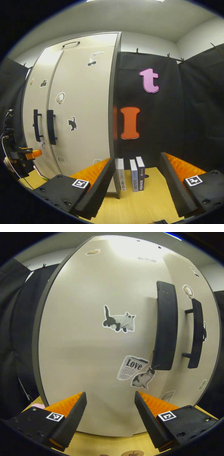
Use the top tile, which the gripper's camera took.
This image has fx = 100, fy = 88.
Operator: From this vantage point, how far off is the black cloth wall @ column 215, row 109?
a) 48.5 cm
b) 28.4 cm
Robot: a
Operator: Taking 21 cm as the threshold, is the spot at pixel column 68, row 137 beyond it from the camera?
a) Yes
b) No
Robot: a
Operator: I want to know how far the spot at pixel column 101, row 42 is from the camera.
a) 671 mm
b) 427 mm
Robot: b
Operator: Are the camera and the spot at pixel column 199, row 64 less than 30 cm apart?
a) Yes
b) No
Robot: b
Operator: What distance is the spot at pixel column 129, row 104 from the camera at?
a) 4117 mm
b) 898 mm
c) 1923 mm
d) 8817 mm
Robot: b
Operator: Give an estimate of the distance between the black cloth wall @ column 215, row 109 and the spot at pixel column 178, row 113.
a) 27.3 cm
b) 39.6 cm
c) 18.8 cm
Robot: b
